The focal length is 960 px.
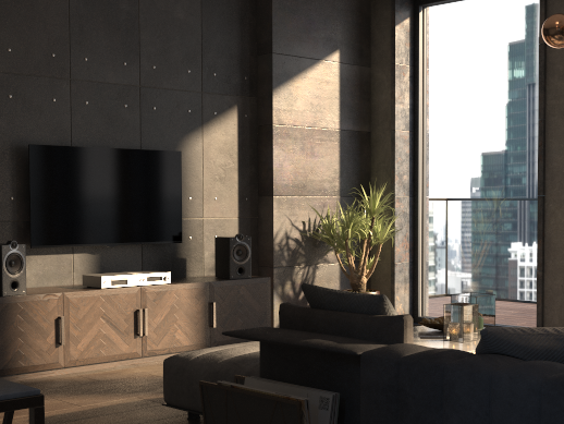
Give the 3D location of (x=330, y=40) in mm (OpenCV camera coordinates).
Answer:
(436, -1514, 8599)

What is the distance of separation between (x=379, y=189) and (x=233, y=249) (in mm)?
1906

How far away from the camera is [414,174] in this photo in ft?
29.0

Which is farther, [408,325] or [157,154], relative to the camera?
[157,154]

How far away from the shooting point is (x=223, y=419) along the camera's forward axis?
424cm

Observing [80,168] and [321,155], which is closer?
[80,168]

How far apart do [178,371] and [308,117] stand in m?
3.84

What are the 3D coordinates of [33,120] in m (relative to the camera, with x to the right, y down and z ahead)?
(-1.73, -0.64, 6.96)

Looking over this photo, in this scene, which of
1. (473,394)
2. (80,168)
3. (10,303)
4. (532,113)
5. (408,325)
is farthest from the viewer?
(532,113)

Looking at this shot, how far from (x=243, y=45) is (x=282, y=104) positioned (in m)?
0.58

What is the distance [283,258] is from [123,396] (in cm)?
273

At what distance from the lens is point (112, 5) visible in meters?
7.38

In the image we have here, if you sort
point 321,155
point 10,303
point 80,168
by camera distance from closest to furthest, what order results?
1. point 10,303
2. point 80,168
3. point 321,155

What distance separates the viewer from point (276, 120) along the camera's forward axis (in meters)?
8.18

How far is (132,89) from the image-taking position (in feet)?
24.6

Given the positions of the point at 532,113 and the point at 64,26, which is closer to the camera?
the point at 64,26

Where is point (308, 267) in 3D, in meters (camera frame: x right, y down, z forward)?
(0.24, 0.49, 8.44)

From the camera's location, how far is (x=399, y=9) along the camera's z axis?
8701mm

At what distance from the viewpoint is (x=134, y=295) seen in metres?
6.89

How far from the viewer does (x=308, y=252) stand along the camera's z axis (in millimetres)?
8434

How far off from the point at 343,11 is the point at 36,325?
13.3 ft

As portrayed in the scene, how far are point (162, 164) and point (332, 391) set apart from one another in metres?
3.82

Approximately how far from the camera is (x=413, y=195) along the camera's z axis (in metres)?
8.85
